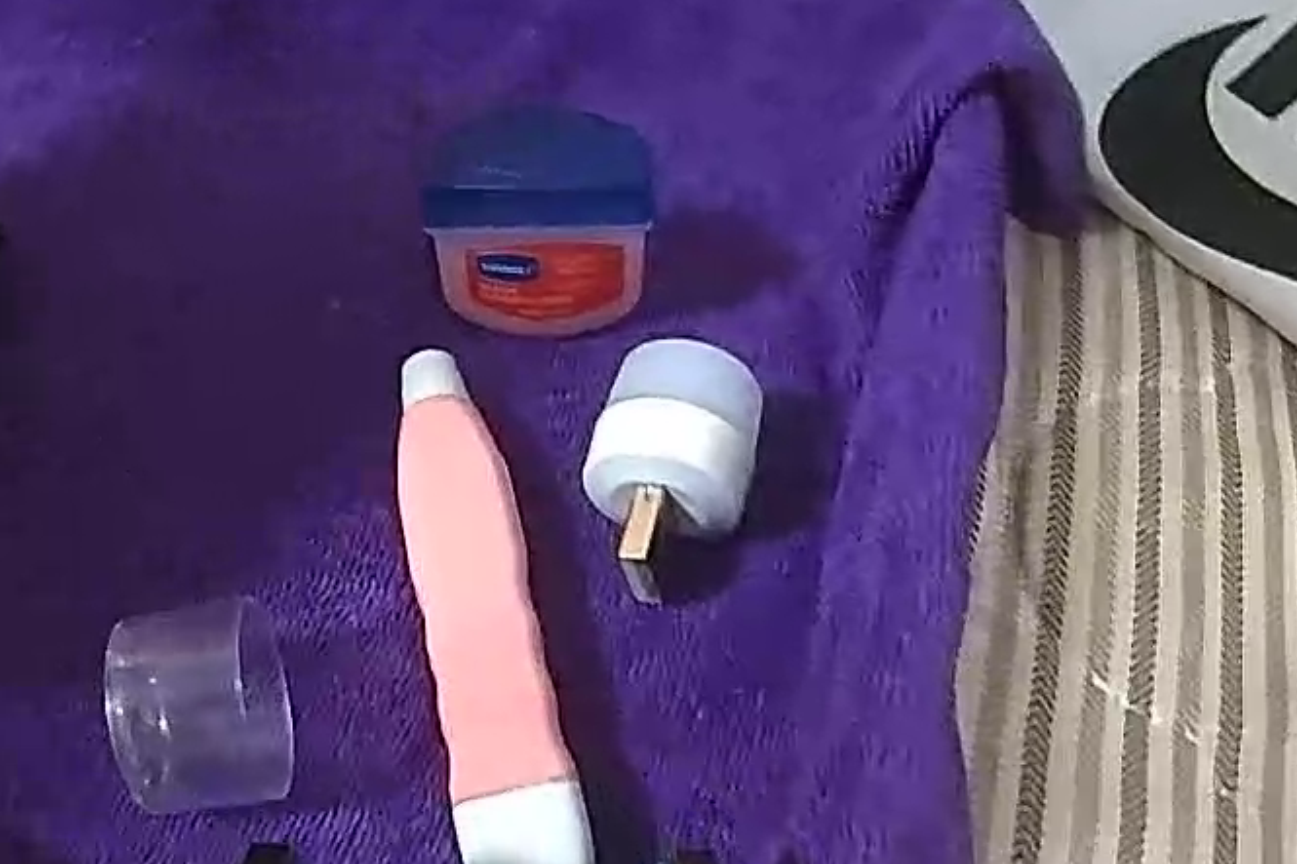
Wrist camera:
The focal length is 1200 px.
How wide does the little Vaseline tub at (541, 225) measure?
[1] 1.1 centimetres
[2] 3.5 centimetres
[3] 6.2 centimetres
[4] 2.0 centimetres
[2]

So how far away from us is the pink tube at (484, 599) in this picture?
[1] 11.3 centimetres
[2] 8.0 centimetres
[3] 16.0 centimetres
[3]

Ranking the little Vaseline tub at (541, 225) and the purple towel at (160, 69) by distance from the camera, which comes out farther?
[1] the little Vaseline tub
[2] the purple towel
[2]

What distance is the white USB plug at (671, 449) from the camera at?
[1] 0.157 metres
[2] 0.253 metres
[1]

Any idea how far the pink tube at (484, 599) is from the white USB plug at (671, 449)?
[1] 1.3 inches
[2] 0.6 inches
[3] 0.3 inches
[1]

